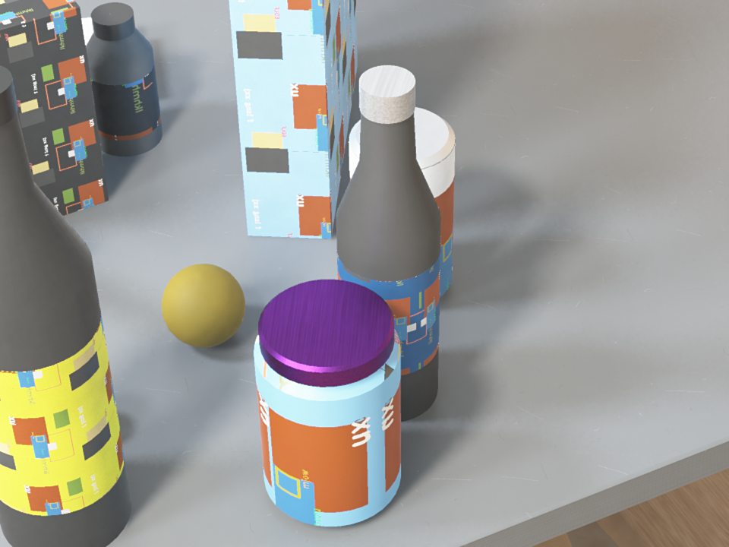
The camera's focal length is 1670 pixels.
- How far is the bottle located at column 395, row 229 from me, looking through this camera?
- approx. 927 mm
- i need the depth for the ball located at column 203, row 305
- approx. 1039 mm
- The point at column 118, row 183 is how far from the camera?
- approx. 1205 mm
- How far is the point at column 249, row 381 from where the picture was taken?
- approx. 1051 mm
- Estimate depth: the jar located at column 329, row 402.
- approx. 887 mm
